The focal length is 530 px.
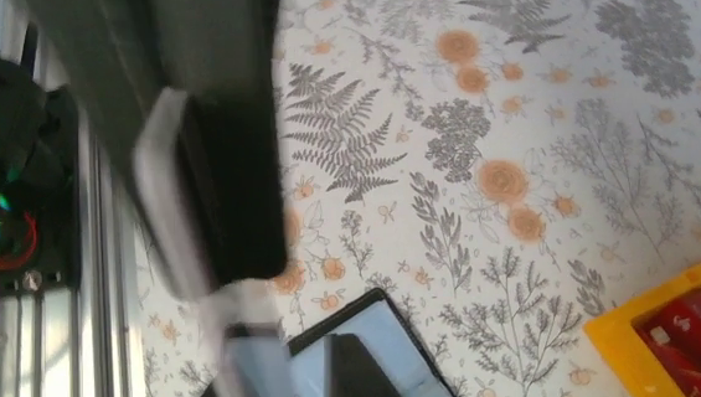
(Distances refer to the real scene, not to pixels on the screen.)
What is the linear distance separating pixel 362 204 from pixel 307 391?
0.511ft

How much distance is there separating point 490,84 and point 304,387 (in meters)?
0.315

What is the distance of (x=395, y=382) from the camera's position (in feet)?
1.296

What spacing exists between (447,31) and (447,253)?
0.749 ft

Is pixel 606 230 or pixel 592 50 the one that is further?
pixel 592 50

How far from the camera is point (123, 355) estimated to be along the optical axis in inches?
15.86

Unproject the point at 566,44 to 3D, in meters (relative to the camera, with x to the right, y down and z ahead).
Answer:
(0.206, -0.149, 0.527)

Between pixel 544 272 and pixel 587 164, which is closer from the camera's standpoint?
pixel 544 272

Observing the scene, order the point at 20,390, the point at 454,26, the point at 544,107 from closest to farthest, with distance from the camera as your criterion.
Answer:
the point at 20,390
the point at 544,107
the point at 454,26

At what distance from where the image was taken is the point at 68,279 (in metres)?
0.413

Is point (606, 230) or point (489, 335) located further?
point (606, 230)

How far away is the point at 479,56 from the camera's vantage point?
520 mm

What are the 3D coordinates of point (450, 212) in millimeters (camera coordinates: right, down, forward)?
(82, 11, 456)

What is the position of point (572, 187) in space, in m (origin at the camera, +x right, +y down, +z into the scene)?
(0.185, -0.010, 0.468)

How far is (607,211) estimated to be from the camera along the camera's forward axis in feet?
1.510

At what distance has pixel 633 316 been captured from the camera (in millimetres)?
373

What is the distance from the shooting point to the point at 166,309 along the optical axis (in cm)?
41.7

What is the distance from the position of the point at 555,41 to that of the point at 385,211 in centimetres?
24.6

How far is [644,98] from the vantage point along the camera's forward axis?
1.657ft

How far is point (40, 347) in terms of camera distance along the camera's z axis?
40.0 centimetres

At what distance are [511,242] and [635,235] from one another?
9.9 centimetres

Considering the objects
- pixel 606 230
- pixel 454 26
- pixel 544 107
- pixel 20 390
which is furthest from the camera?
pixel 454 26

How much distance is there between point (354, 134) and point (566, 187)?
18.5 cm
